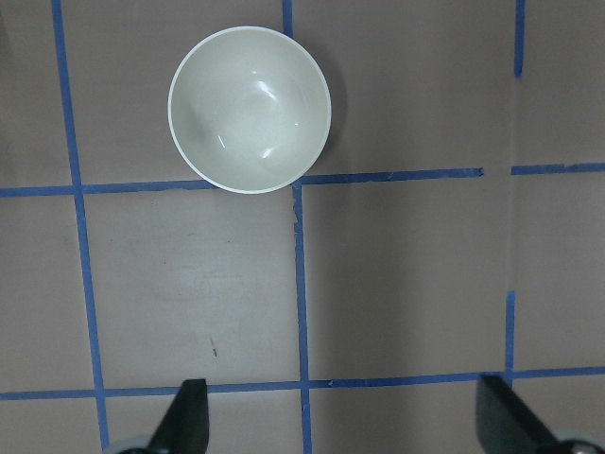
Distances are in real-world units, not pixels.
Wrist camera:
Question: I want to know how far point (318,220) is from point (213,249).
Answer: 122 mm

Question: distance between point (560,284) and point (117,197)?
Answer: 508 mm

Question: Taking 860 mm as the threshold, is point (560,284) beyond it from the camera? (yes/no)
Answer: no

